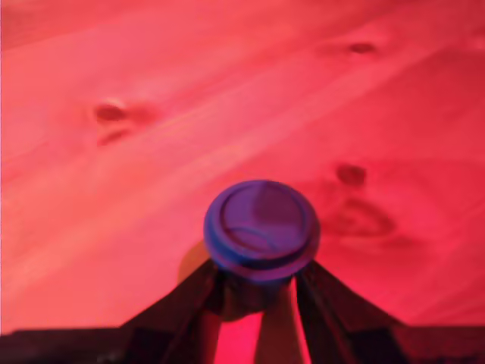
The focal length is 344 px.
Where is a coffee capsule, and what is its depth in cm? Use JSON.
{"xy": [260, 228], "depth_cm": 9.9}
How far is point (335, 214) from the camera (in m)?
0.160
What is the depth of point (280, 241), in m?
0.096
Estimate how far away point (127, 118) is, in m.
0.181
